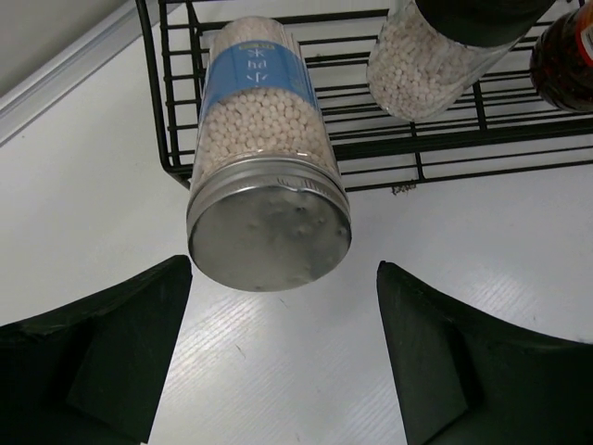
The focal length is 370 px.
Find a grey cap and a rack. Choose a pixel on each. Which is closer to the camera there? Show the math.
Grey cap: at (269, 220), depth ~ 11.8 cm
Rack: at (476, 139), depth ~ 22.7 cm
Comparison: 11.8 < 22.7
Closer to the camera: grey cap
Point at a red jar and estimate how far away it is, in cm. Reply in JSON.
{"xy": [562, 51], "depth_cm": 22.4}
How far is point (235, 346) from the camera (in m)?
0.366
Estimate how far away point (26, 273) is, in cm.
36.4
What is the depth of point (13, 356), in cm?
6.0
